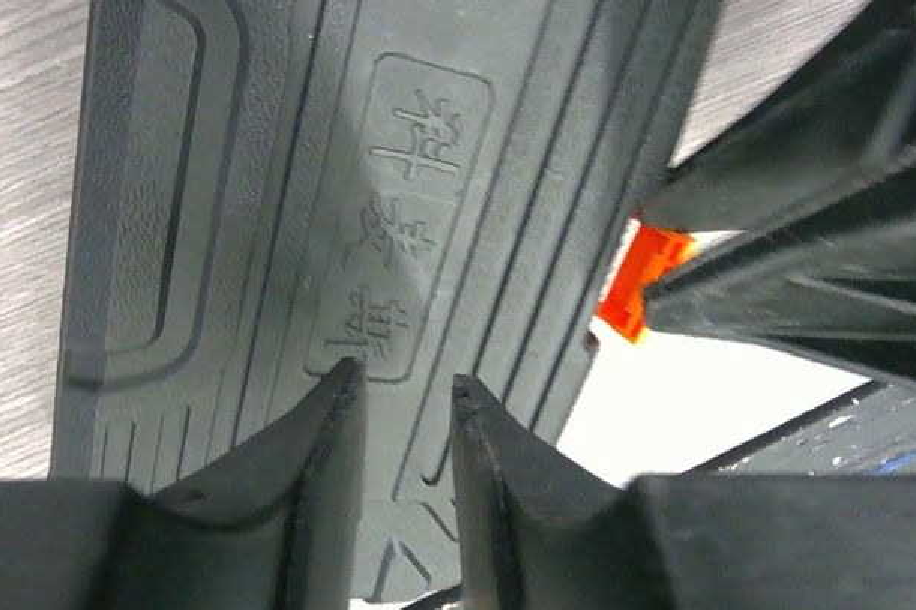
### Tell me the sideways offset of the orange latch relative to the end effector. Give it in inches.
3.0 inches right

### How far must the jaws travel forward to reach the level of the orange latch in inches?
2.1 inches

